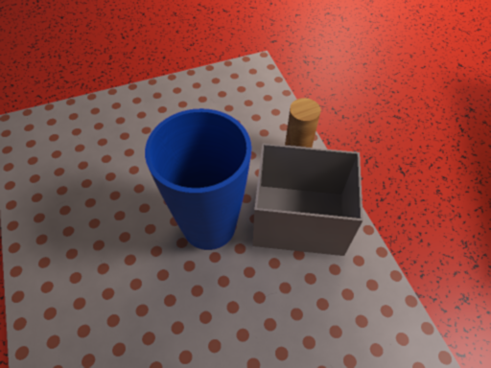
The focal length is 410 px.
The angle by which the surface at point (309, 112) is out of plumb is 90°.
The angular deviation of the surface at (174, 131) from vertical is 4°.
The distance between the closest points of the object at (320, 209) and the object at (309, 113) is 3 cm.
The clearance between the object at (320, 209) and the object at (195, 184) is 1 cm.
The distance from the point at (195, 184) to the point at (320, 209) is 14 cm.
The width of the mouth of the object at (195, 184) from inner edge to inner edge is 8 cm.
